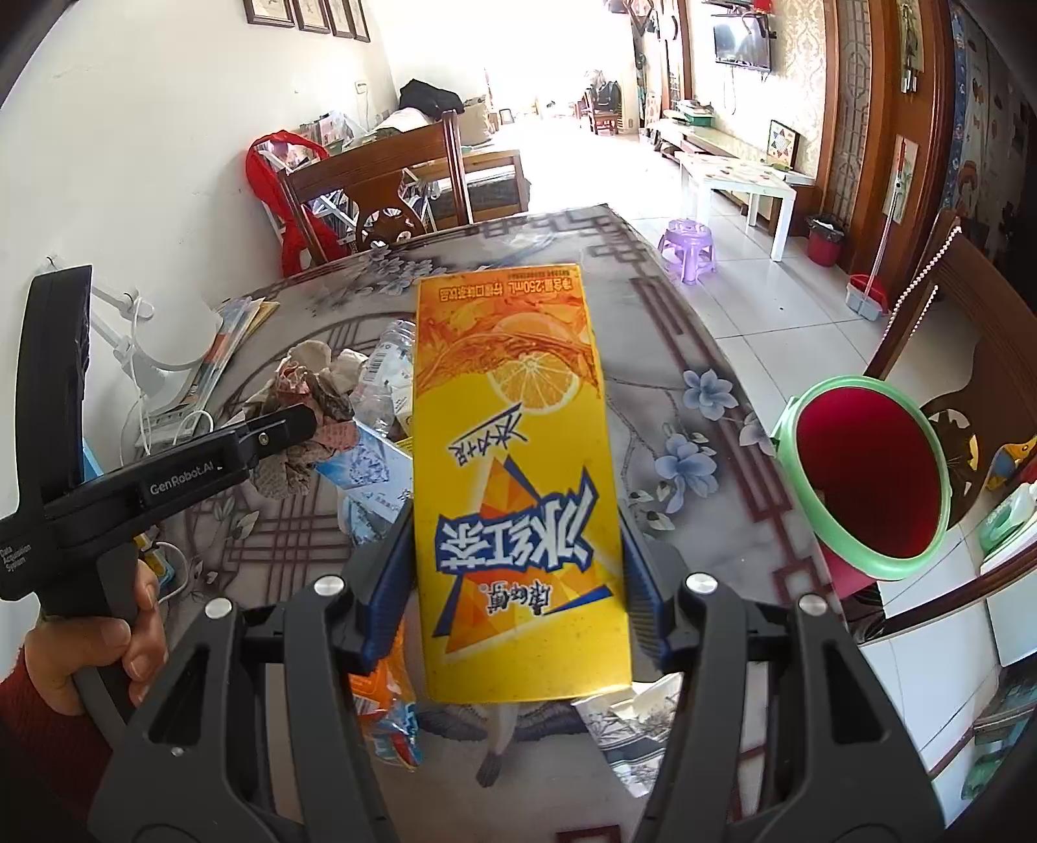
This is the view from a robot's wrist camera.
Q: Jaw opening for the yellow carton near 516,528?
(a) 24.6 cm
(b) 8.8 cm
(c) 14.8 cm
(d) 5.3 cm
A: (d)
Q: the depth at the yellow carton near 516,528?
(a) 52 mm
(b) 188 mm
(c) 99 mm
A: (c)
